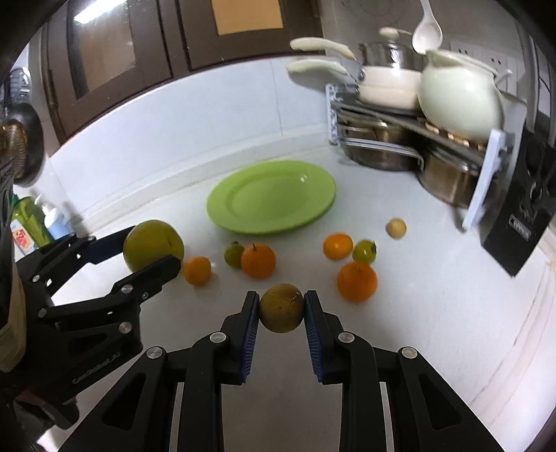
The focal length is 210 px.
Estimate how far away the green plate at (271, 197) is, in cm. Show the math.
True span ≈ 22.3 cm
Edge pixels: (205, 203), (336, 191)
Apparent span = √((336 − 205)² + (203 − 191)²) = 132 px
Depth = focal length × true span / apparent span = 210 × 22.3 / 132 = 35.5 cm
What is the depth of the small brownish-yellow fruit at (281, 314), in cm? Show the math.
True span ≈ 2.7 cm
Edge pixels: (281, 283), (281, 333)
Apparent span = 333 − 283 = 50 px
Depth = focal length × true span / apparent span = 210 × 2.7 / 50 = 11.3 cm
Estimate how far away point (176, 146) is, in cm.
41.2
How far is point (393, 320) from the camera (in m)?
0.187
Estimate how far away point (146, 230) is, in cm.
13.2
